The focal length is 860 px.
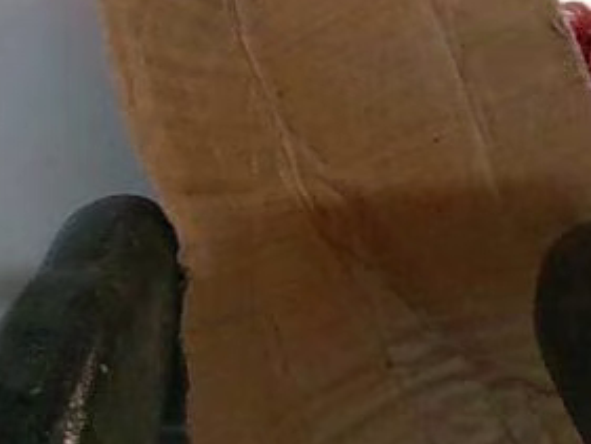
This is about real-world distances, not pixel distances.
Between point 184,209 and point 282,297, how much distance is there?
0.018 meters

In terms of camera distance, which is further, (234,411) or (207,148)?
(207,148)

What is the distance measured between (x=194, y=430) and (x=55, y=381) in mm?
29

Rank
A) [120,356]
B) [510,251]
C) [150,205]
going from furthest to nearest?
[510,251] > [150,205] > [120,356]

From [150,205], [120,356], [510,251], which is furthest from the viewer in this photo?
[510,251]

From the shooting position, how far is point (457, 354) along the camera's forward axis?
12.6 centimetres

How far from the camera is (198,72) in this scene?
12.8cm

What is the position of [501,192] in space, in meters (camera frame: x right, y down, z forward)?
(0.029, -0.004, 0.119)

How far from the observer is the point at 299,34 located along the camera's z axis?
133mm

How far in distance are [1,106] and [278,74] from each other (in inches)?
1.65

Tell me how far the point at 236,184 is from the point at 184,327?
3.2 centimetres

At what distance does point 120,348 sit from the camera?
0.238 ft

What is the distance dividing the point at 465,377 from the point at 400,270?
1.8cm

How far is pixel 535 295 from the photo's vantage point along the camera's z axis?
4.43 inches

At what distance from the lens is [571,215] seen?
4.43 inches

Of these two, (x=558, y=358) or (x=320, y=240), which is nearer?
(x=558, y=358)

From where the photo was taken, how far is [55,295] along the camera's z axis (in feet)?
0.247

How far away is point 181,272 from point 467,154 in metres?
0.046

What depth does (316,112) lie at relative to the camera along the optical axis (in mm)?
131

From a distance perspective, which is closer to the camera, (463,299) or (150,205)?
(150,205)

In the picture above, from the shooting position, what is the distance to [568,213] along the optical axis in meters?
0.112

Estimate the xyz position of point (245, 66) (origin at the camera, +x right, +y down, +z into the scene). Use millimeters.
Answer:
(-8, -25, 134)

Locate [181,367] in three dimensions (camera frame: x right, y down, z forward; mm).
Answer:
(-12, 15, 92)
